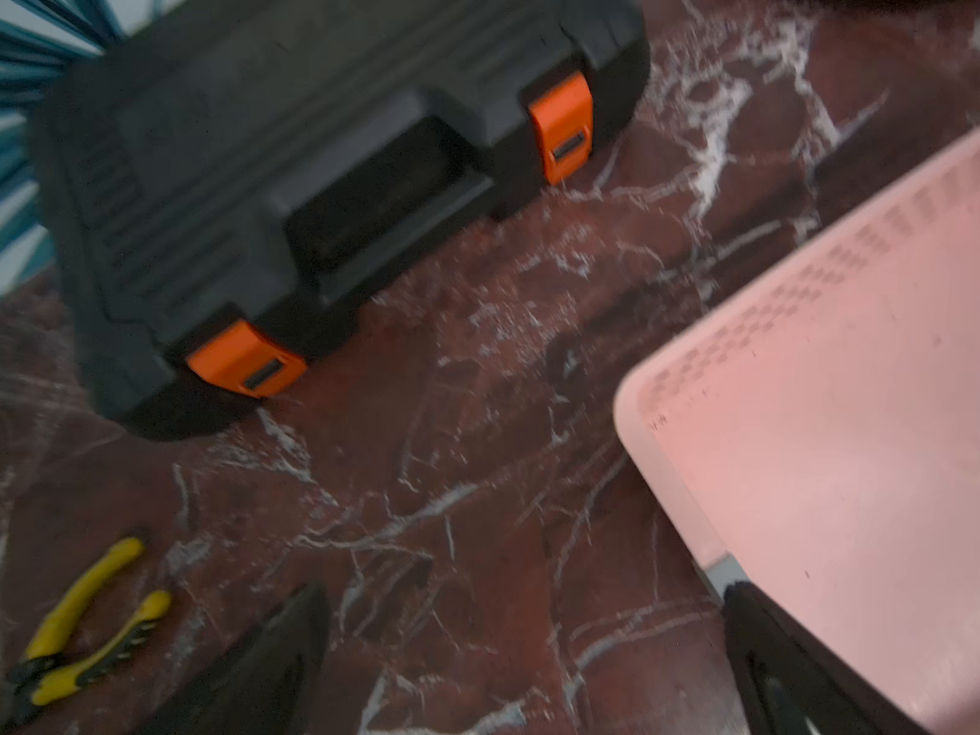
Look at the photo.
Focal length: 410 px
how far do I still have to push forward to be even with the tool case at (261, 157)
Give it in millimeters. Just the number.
202
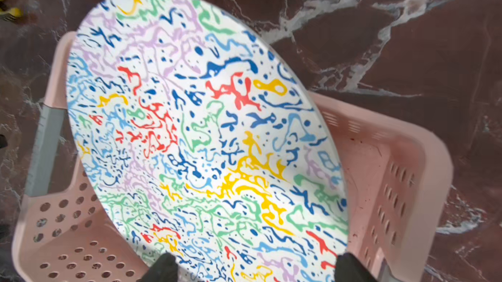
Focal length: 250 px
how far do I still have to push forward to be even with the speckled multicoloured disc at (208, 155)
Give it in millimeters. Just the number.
77
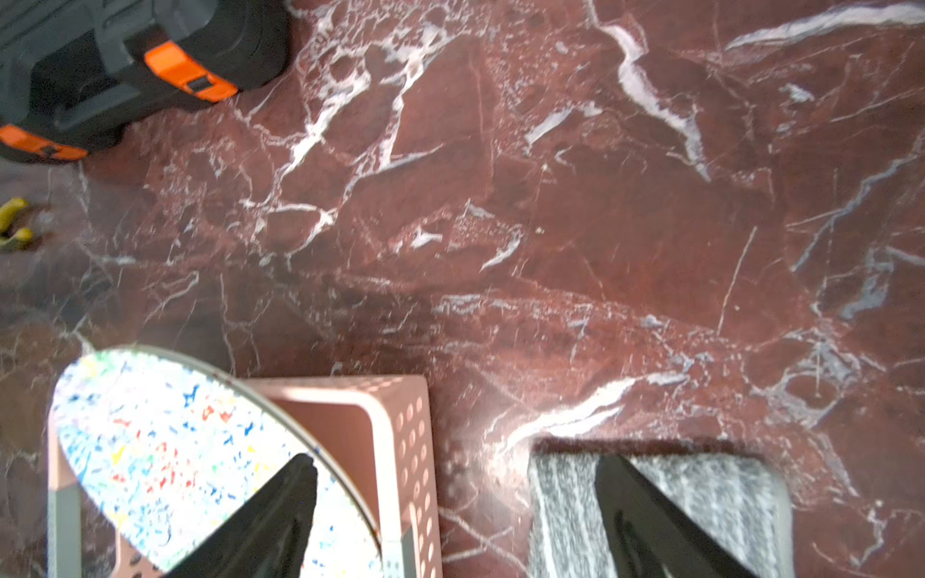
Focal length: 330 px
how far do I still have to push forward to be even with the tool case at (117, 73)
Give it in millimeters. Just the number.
239
